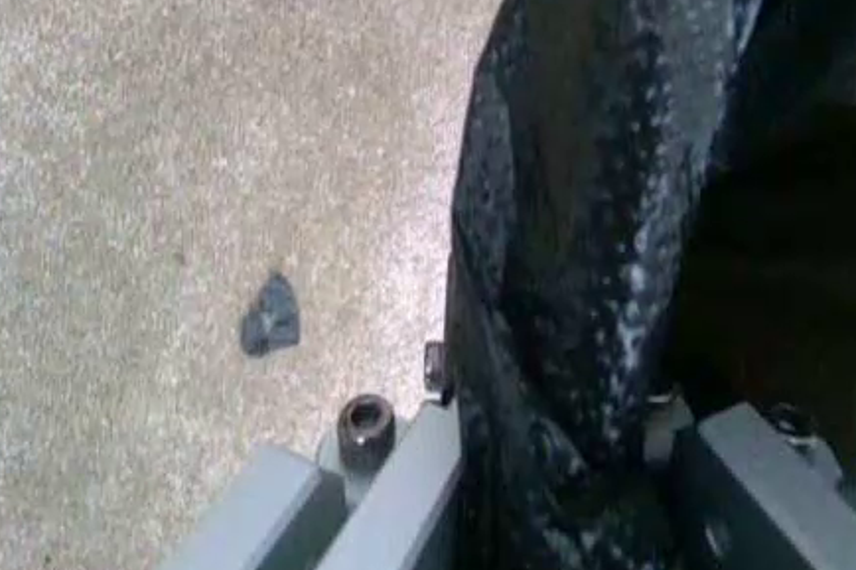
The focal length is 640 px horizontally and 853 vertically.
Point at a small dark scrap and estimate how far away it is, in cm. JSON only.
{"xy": [269, 312], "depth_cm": 44.1}
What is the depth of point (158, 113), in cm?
35.9
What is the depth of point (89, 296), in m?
0.354
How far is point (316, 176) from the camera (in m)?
0.443
